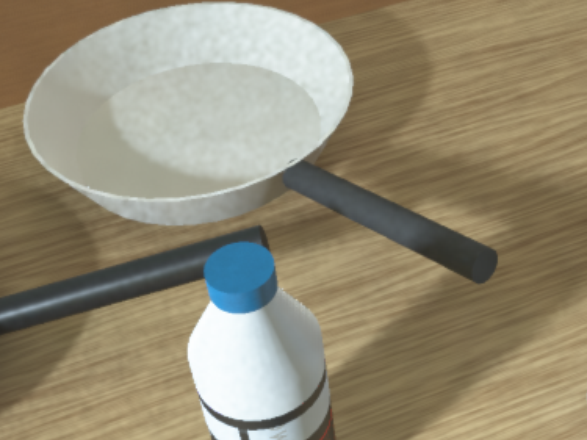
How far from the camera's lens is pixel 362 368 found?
579 millimetres

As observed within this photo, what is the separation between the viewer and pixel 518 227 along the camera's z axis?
0.649 m

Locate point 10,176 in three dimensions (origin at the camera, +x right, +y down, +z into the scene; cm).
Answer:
(-20.9, -3.3, 74.3)

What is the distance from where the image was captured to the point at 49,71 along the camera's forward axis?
0.759 m

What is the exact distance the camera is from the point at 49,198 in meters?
0.721

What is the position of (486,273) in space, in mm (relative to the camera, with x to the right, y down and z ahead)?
(109, 30, 543)

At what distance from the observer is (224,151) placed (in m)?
0.733

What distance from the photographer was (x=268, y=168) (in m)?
0.714

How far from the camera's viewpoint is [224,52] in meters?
0.814

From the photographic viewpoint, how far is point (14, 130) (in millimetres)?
783

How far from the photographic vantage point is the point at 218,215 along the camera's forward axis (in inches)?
26.53
